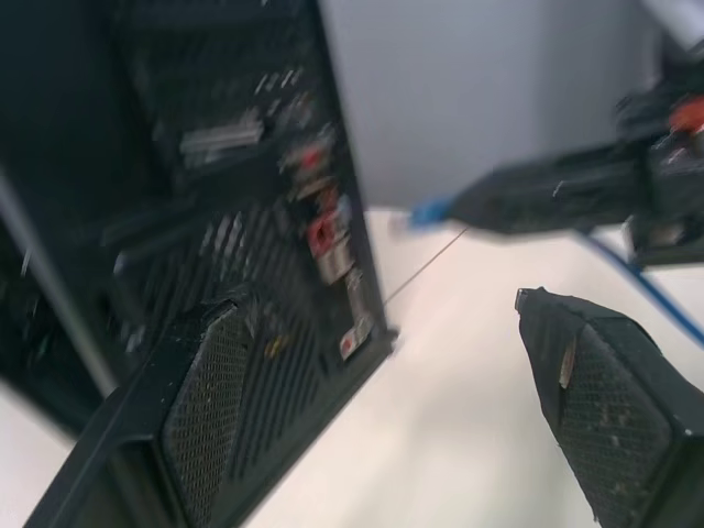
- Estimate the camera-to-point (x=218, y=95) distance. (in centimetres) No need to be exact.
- Roughly 20 cm from the viewpoint.
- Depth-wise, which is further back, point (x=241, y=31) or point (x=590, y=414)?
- Point (x=241, y=31), it's more distant.
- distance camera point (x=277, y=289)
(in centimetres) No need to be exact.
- I'd estimate 24 cm.
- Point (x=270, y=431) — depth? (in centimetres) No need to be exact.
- Maybe 24 cm.
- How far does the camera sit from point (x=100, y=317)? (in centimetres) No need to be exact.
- Roughly 16 cm.
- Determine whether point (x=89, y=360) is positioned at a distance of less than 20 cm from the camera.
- Yes.
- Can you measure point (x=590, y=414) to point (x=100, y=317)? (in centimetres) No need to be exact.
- Around 16 cm.
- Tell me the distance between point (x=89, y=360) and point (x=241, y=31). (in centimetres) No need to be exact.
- My estimate is 16 cm.
